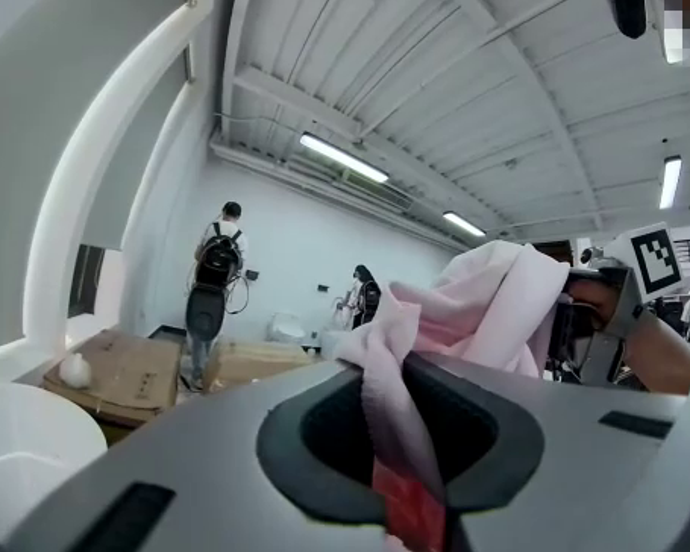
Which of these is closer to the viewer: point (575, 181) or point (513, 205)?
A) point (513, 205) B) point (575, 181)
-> B)
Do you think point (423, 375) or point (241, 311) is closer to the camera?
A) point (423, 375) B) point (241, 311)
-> A)
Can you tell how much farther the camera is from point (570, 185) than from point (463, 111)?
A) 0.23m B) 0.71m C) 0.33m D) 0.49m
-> C)
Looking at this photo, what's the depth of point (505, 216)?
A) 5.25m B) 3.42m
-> B)
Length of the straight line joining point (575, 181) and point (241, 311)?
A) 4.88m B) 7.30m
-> A)
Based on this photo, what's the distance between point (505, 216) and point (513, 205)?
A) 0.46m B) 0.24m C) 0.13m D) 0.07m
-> A)
